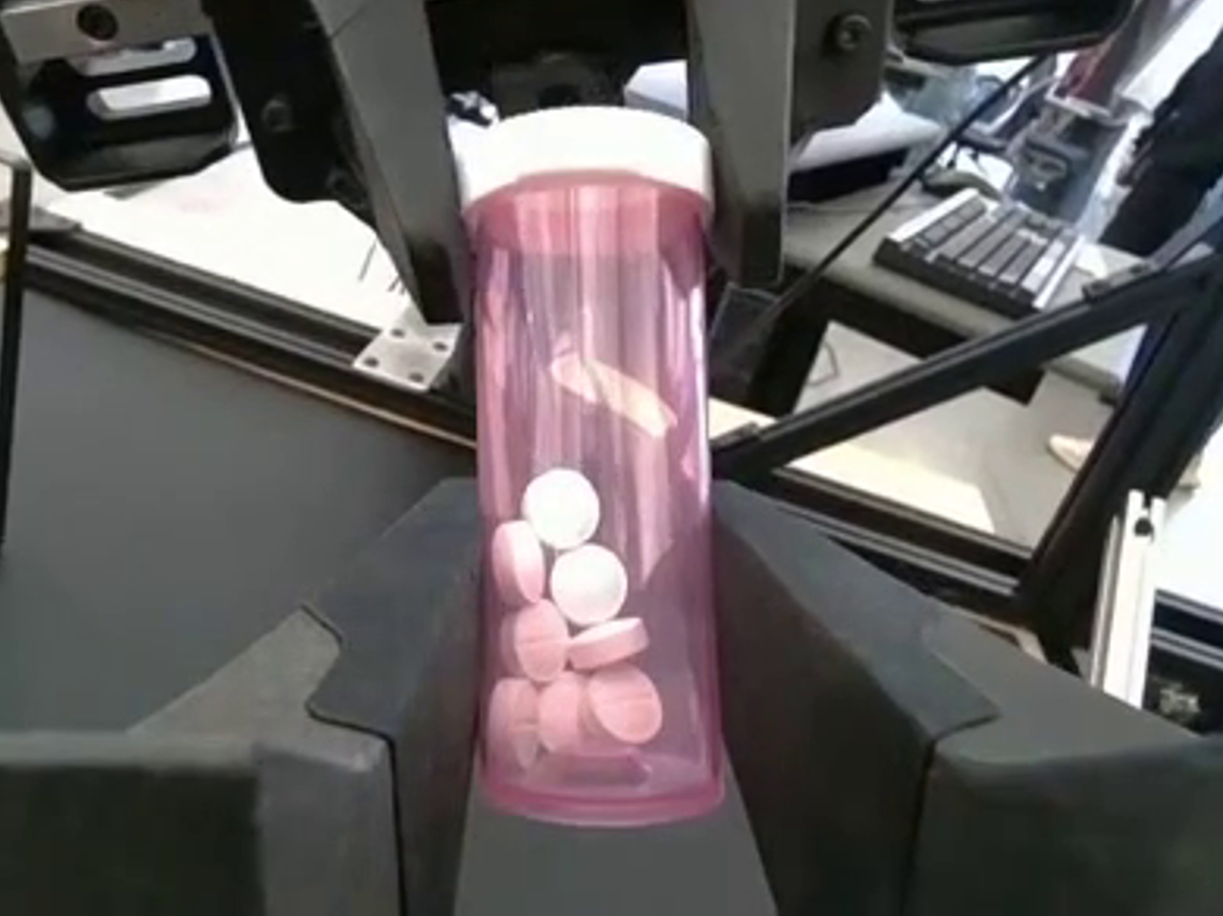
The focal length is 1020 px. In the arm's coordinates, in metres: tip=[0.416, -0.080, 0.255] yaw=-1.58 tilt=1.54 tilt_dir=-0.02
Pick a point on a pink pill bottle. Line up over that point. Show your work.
Pink pill bottle: pixel (594, 465)
Going straight down, the gripper lands at: (578, 537)
Gap right in the image ≈ -0.004 m
Gap up in the image ≈ -0.011 m (measured parallel to the ground, though from here the point appears above the landing spot)
Image right, in the arm's axes = (cos(yaw), sin(yaw)) = (cos(-1.58), sin(-1.58)) = (-0.009, -1.000)
Image up, in the arm's axes = (-sin(yaw), cos(yaw)) = (1.000, -0.009)
Move = gap right × image right + gap up × image up = -0.004 × (-0.009, -1.000) + (-0.011) × (1.000, -0.009) = (-0.011, 0.004) m
Goal = tip + move = (0.416, -0.080) + (-0.011, 0.004) = (0.405, -0.076) m
Length of the move = √((-0.011)² + 0.004²) = 0.012 m
Already lined up (within 0.02 m)? 0.012 < 0.02, so yes
